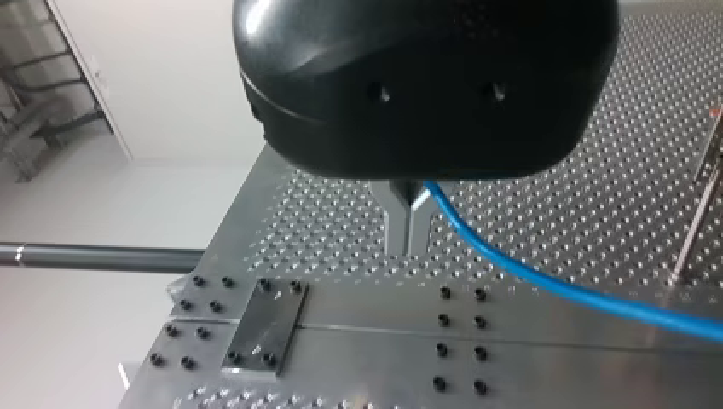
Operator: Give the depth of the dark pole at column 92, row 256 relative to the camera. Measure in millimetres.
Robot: about 611mm
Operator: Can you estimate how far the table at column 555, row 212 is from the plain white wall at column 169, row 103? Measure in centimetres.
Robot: about 157.0cm
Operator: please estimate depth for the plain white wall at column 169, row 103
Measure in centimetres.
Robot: about 177.8cm
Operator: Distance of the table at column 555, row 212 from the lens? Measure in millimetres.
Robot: about 529mm
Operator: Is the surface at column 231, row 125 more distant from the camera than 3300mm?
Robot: no
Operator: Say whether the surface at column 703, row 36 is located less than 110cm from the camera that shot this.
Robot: yes
